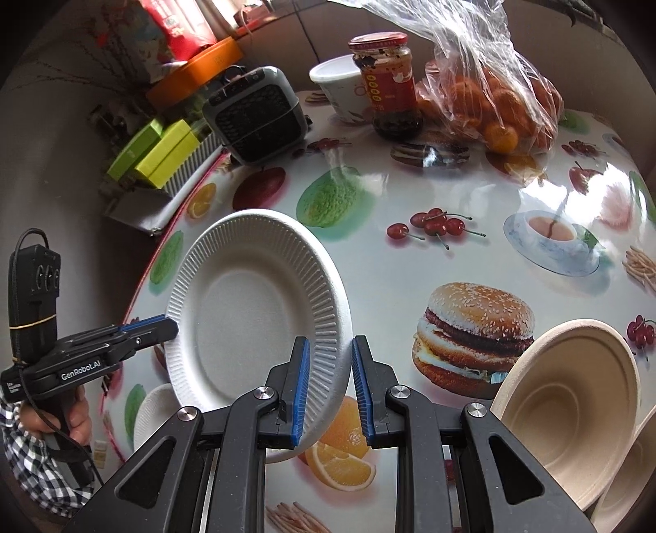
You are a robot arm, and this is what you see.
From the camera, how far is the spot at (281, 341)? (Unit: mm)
149 millimeters
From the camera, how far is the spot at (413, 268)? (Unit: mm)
196 millimeters
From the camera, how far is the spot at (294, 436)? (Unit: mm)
64 millimeters
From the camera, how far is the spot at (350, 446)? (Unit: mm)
152 millimeters
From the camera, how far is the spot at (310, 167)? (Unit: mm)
300 millimeters
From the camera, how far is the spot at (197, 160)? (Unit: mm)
448 millimeters
